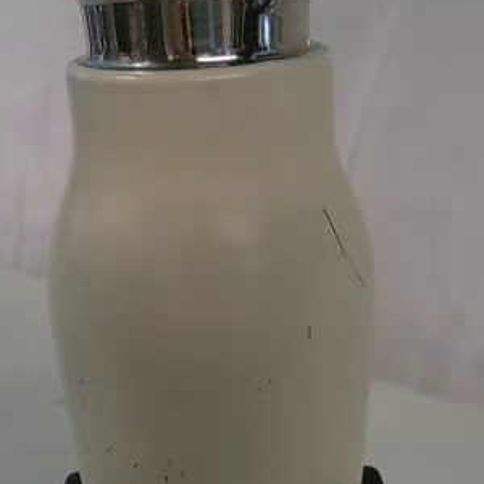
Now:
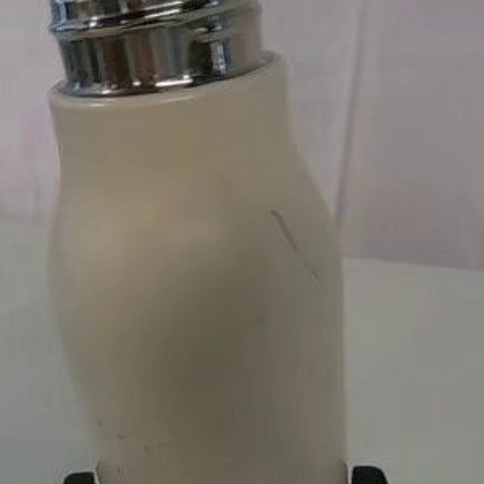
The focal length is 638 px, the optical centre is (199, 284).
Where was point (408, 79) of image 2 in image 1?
[387, 214]
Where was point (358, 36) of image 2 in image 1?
[350, 169]
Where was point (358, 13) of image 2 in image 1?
[354, 150]
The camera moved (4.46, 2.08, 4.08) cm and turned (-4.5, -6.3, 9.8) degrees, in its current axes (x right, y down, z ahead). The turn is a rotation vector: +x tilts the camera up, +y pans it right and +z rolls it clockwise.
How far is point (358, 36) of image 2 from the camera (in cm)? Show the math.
Same point in image 1: (350, 169)
Lens distortion: small
Corrected for the turn = (350, 169) rotated by (4.5, 6.3, -9.8) degrees = (402, 80)
Parallax in x = 402 - 358 = 44 px
Pixels from centre = 402 - 199 = 203 px
Depth = (focal length × move right - pixels from centre × move ahead) / parallax = (638 × 4.46 - 203 × 4.08) / 44 = (2845.48 - 828.24) / 44 = 2017.24 / 44 = 45.8 cm
